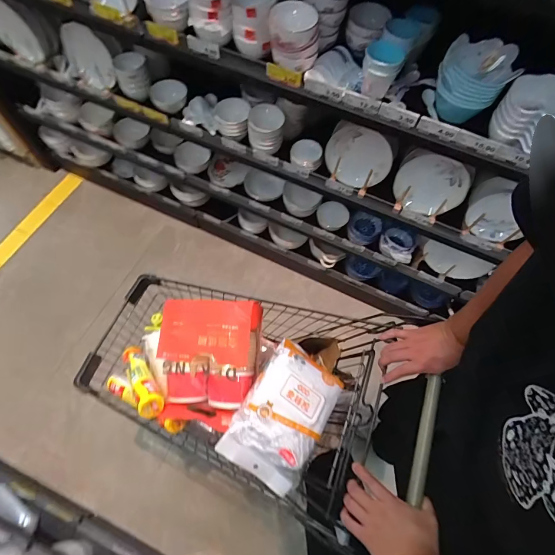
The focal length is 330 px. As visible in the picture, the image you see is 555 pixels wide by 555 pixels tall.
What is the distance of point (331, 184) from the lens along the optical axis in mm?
1101

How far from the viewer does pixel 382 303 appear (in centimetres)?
160.8

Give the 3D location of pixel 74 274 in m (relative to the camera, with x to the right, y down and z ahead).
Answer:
(-0.981, -0.013, 1.612)

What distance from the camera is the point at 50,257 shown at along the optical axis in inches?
64.91

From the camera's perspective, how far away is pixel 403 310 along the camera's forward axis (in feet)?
5.164

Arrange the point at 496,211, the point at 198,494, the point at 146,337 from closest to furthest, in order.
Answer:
the point at 146,337
the point at 496,211
the point at 198,494

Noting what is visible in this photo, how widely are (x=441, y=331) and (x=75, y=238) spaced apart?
5.538ft

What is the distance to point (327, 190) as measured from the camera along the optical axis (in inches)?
44.28

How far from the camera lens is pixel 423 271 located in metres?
1.305

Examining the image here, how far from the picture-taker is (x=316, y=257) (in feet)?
5.114

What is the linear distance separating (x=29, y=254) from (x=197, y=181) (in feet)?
3.073

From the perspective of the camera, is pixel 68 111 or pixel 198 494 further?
pixel 68 111

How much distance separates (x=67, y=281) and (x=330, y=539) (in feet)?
5.139

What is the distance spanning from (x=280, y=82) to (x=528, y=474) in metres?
0.938

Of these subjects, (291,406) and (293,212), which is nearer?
(291,406)

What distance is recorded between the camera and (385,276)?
4.865 ft

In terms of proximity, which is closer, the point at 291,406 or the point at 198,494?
the point at 291,406

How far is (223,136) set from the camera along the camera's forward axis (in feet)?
3.767

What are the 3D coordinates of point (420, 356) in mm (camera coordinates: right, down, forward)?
(284, 157, 661)

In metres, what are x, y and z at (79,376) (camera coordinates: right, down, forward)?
(-0.452, 0.227, 0.763)

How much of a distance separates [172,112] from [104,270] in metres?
0.835

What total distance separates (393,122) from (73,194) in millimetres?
1702

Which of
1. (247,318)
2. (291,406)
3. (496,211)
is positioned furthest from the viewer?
(496,211)
